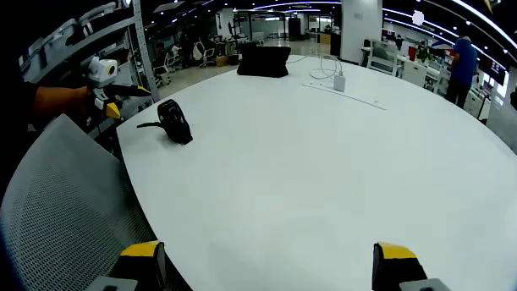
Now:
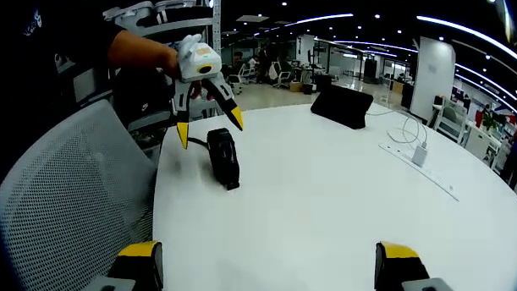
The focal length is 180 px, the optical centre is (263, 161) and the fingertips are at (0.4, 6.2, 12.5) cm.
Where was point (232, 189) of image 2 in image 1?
[187, 143]
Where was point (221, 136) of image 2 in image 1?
[168, 105]
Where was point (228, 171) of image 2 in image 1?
[180, 131]
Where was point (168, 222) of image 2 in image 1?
[145, 195]
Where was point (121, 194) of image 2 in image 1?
[100, 191]
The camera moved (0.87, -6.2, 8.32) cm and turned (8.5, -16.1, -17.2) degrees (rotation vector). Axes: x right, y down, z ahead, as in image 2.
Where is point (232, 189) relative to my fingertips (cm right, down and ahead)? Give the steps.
Same point in image 1: (187, 143)
Lens distortion: too large to triangulate
Estimated depth ≈ 31.2 cm
Right of the camera ≈ -5.6 cm
Down from the camera ≈ 5.0 cm
From the fingertips = (right, down, depth) − fingertips = (-5.6, 5.0, 31.2) − (0.4, 6.2, 12.5) = (-6.0, -1.2, 18.7) cm
Between the fingers? no
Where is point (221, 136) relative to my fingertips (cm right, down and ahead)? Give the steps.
Same point in image 1: (168, 105)
Lens distortion: too large to triangulate
Estimated depth ≈ 30.5 cm
Right of the camera ≈ -7.3 cm
Down from the camera ≈ -4.3 cm
From the fingertips = (right, down, depth) − fingertips = (-7.3, -4.3, 30.5) − (0.4, 6.2, 12.5) = (-7.7, -10.5, 18.0) cm
Between the fingers? no
